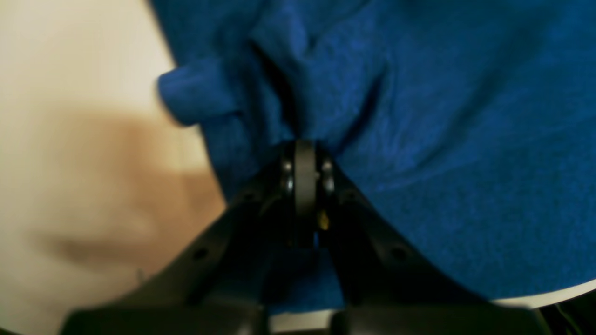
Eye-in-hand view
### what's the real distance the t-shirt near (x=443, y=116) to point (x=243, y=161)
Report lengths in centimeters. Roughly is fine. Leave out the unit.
9

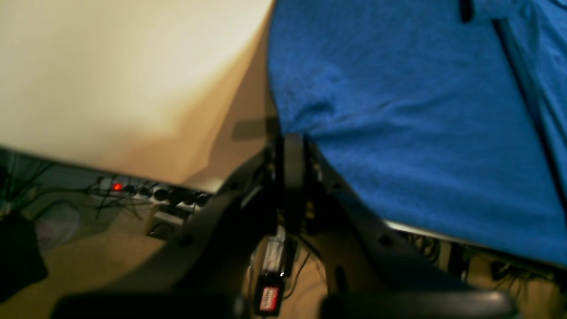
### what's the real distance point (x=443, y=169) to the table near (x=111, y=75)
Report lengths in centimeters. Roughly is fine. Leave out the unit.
25

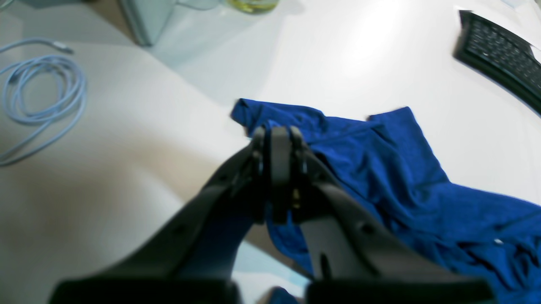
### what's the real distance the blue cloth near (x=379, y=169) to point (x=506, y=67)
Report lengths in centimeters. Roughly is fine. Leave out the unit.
33

